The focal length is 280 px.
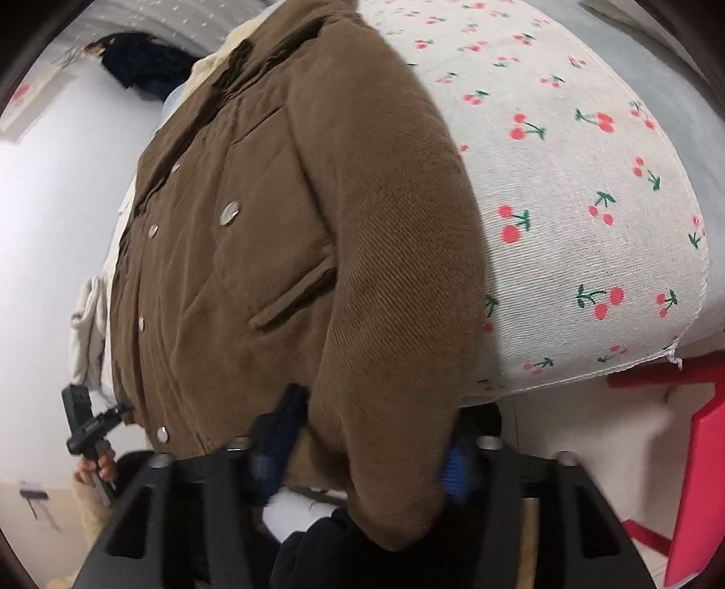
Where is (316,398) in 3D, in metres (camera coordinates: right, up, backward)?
(-0.016, -0.030, -0.091)

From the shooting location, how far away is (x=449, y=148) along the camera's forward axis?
7.8cm

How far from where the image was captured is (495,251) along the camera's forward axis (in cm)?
8.1

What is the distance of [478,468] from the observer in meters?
0.064

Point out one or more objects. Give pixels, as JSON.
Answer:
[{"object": "jacket", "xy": [272, 227]}, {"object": "hem", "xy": [177, 441]}, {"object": "red stool", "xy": [701, 483]}]

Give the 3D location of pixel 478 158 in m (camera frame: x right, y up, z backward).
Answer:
(0.040, 0.053, -0.081)

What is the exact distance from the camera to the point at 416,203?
71 millimetres

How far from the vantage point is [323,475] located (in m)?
0.099

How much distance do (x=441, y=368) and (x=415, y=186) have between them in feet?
0.164

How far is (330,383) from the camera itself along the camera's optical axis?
8.1cm

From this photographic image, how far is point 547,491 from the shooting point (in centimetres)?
5.5

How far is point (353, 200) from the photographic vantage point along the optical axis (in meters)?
0.079

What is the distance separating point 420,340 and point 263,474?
0.186 ft

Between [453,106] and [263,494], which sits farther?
[453,106]

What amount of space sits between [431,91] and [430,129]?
0.134 feet

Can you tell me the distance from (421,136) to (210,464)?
0.389 ft
